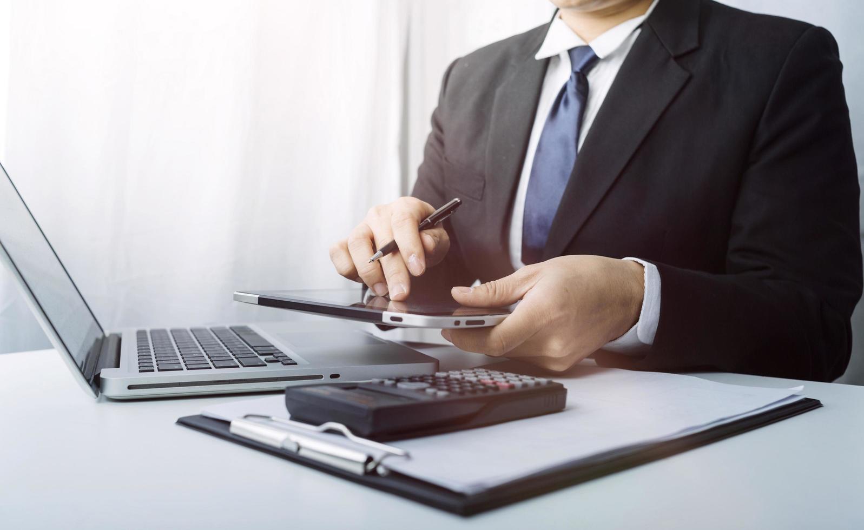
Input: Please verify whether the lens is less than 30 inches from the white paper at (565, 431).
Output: yes
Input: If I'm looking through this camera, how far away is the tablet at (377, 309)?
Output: 24 inches
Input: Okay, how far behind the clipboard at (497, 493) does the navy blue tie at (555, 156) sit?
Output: 25 inches
